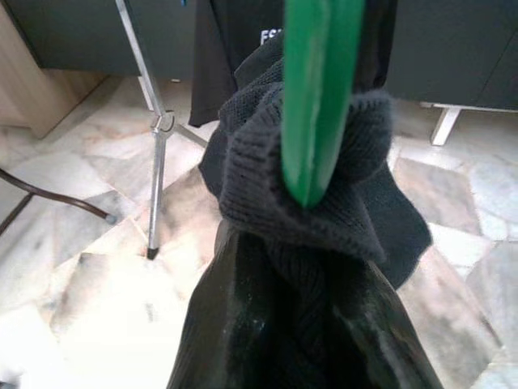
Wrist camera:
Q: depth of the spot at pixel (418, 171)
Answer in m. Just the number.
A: 1.094
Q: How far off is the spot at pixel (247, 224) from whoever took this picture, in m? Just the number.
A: 0.062
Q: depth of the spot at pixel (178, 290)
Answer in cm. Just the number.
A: 85.0
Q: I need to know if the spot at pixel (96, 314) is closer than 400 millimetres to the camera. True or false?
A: False.
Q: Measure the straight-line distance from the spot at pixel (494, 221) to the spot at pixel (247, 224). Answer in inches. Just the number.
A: 44.6
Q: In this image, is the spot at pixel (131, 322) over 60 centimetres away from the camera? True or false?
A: True.
